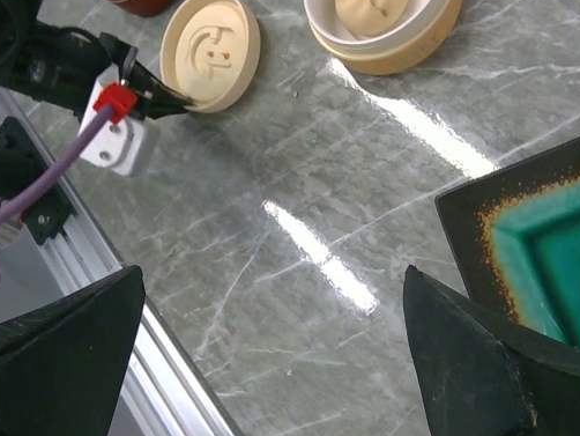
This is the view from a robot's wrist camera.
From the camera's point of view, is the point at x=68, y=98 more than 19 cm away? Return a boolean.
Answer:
true
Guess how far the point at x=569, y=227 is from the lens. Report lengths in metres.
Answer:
It's about 0.290 m away.
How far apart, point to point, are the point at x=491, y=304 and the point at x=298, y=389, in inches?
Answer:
approx 6.8 in
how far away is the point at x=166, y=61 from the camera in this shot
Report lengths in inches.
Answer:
19.0 in from the camera.
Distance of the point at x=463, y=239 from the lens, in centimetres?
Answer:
Around 31.4 cm.
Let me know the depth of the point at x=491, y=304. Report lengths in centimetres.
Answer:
The camera is 30.0 cm from the point at x=491, y=304.
